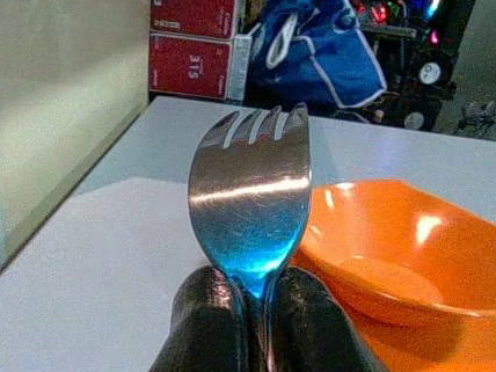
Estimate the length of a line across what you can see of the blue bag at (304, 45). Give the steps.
Real size ≈ 21.6 cm
Edges: (254, 45), (367, 45)
Size in pixels = 367 - 254 = 113 px
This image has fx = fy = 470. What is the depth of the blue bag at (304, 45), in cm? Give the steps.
Distance from the camera = focal length × real size / size in pixels = 470 × 21.6 / 113 = 89.8 cm
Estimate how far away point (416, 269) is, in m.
0.37
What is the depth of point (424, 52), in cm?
102.6
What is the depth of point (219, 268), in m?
0.10
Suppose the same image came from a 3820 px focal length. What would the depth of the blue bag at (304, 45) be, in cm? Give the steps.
Distance from the camera = focal length × real size / size in pixels = 3820 × 21.6 / 113 = 730.2 cm
